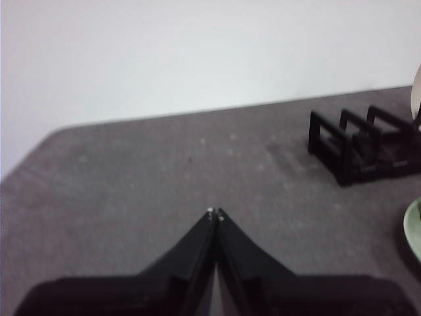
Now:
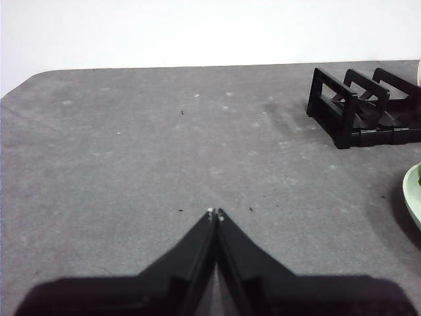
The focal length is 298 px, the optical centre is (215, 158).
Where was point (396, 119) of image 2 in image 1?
[394, 153]
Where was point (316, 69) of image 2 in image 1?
[312, 113]
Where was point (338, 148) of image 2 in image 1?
[340, 186]
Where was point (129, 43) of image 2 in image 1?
[137, 96]
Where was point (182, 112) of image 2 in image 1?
[190, 160]
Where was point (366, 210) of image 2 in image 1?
[371, 250]
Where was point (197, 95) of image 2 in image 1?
[203, 140]
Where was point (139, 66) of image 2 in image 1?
[147, 116]
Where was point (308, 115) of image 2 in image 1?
[310, 153]
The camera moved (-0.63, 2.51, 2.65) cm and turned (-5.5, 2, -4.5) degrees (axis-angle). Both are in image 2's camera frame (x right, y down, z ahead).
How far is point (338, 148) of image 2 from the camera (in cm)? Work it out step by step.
Same point in image 1: (340, 186)
Lens distortion: small
Corrected for the turn = (340, 186) rotated by (5.5, -2, 4.5) degrees = (326, 166)
Shift in y = 166 - 148 = 18 px
Pixels from centre = 166 - 158 = 8 px
Depth = (focal length * move down - pixels from centre * move ahead) / shift = (298 * 2.51 - 8 * 2.65) / 18 = (747.98 - 21.2) / 18 = 726.78 / 18 = 40.4 cm
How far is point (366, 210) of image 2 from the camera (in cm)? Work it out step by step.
Same point in image 1: (371, 250)
Lens distortion: small
Corrected for the turn = (371, 250) rotated by (5.5, -2, 4.5) degrees = (348, 229)
Shift in y = 229 - 210 = 19 px
Pixels from centre = 229 - 158 = 71 px
Depth = (focal length * move down - pixels from centre * move ahead) / shift = (298 * 2.51 - 71 * 2.65) / 19 = (747.98 - 188.15) / 19 = 559.83 / 19 = 29.5 cm
